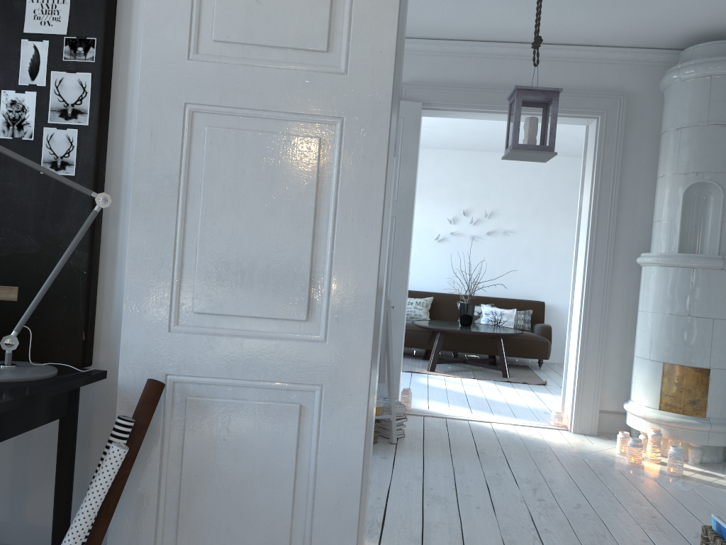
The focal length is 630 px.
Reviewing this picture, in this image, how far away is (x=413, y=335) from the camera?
25.5 feet

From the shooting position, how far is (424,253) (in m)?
8.73

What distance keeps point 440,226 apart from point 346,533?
7225mm

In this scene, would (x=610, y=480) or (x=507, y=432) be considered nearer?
(x=610, y=480)

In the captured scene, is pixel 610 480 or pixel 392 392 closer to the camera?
pixel 610 480

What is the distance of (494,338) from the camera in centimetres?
769

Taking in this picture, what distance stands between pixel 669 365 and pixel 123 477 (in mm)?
3613

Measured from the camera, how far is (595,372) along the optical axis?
4606mm

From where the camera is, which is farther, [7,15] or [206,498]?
[7,15]

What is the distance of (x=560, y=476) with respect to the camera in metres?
3.57

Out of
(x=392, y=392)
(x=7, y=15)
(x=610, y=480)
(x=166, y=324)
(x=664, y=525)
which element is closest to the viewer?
(x=166, y=324)

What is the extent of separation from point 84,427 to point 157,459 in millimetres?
337

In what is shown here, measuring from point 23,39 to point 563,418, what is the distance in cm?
425

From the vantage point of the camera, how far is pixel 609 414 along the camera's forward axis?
463 cm

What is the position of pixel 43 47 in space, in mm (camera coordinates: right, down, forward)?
(-911, -673, 1793)

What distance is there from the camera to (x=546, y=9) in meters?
3.98

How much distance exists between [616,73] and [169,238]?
13.3ft

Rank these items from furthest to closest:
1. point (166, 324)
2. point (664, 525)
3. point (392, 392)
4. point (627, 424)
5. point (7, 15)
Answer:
point (627, 424) → point (392, 392) → point (664, 525) → point (7, 15) → point (166, 324)

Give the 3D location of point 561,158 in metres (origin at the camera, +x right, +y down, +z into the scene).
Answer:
(2.69, -1.70, 8.52)

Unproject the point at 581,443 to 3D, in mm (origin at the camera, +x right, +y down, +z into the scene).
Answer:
(1509, 1102, 4338)

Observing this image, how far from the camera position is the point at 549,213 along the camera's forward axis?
28.1ft

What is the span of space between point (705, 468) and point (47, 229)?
3.98 meters

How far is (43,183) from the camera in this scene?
1800 millimetres
